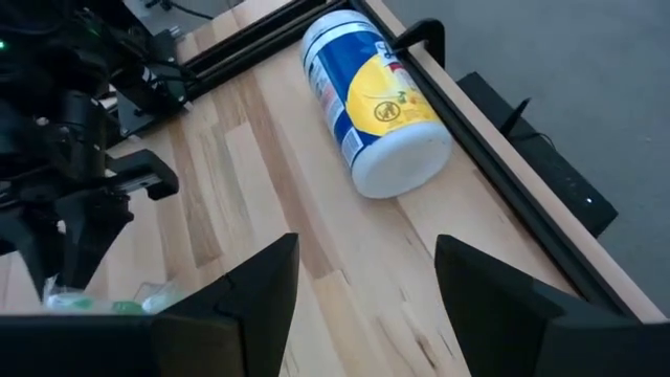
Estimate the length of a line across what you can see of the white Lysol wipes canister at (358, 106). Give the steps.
Actual size ~ 9.7 cm
Edges: (327, 120), (414, 82)
Apparent size = sqrt((414 - 327)**2 + (120 - 82)**2) = 95 px
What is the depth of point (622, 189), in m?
1.125
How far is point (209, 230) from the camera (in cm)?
44.7
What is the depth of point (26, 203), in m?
0.270
